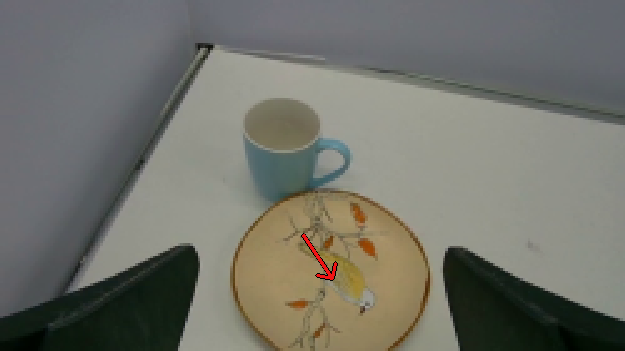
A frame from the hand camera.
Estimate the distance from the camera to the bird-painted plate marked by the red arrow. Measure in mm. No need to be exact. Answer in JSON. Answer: {"result_mm": 429}
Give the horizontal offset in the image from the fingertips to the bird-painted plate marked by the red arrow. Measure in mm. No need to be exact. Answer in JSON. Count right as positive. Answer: {"right_mm": 1}
